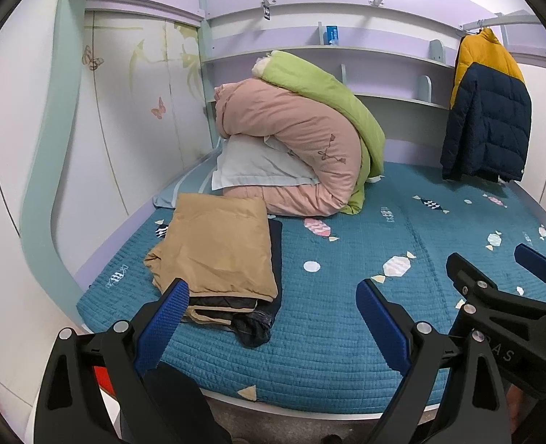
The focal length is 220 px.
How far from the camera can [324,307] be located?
1.512ft

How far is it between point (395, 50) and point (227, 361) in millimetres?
1430

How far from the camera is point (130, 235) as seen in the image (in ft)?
2.280

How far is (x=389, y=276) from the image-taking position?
20.13 inches

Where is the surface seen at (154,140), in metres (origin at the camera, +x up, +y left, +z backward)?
(0.339, 0.492, -0.781)

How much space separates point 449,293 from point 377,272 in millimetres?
220

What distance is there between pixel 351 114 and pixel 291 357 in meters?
0.738

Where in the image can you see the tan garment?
(218,247)

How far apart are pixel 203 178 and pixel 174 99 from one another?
1.438ft

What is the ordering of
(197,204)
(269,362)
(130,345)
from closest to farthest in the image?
(130,345) < (269,362) < (197,204)

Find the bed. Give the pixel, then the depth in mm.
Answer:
(345, 331), 403 mm

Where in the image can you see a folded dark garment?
[276, 254]

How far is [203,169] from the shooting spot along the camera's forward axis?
0.911 metres

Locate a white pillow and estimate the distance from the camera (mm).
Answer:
(258, 167), 721 mm

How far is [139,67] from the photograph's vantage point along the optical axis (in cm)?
59.0

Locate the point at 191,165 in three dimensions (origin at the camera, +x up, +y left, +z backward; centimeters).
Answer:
(29.3, 42.4, -108.2)

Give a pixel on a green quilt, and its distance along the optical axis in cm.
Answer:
(320,88), 67.1 cm

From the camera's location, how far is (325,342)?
0.386m

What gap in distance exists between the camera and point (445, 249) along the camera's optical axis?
55.0 cm

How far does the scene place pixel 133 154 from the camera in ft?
2.253

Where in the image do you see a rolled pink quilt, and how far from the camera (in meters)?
[294,138], 0.663 meters

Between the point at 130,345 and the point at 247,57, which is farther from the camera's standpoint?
the point at 247,57

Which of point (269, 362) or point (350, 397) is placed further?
point (269, 362)
